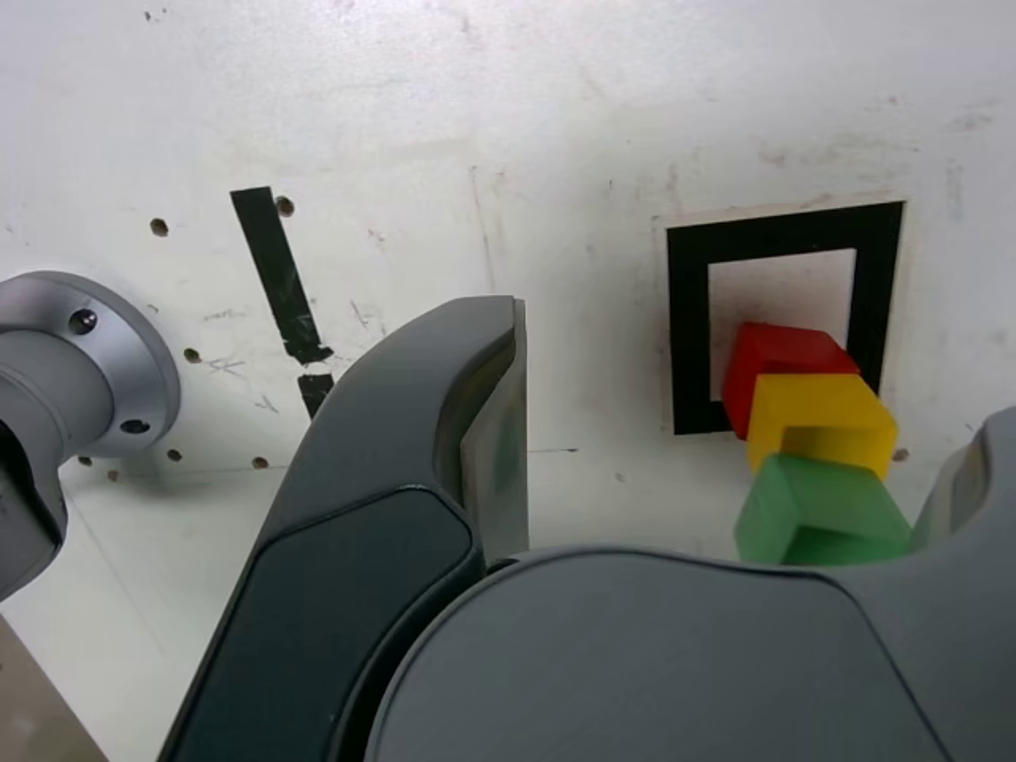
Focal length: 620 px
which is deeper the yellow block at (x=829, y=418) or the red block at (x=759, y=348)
the red block

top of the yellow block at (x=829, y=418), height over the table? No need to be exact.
9 centimetres

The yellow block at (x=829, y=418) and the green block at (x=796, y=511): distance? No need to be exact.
4 centimetres

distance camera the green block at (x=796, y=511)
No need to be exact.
19 centimetres

